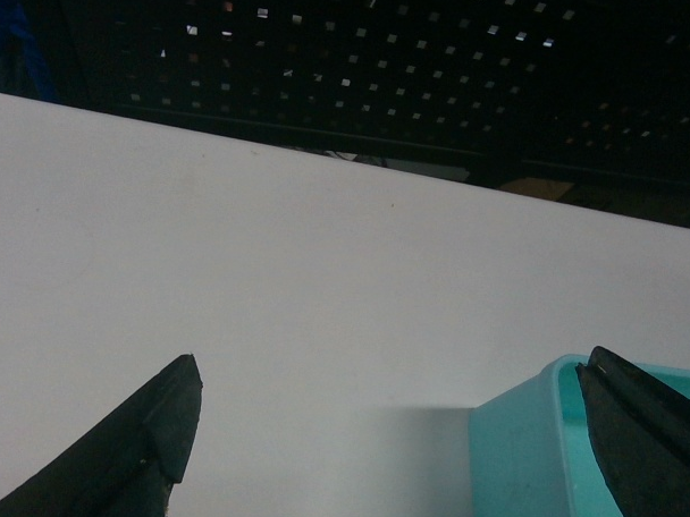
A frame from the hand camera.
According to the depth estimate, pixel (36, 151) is 31.5 cm from the camera.
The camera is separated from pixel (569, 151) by 71.3 cm.
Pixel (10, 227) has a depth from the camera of 28.6 cm.
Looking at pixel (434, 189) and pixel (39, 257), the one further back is pixel (434, 189).
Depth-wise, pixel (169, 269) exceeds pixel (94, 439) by 22.3 cm.
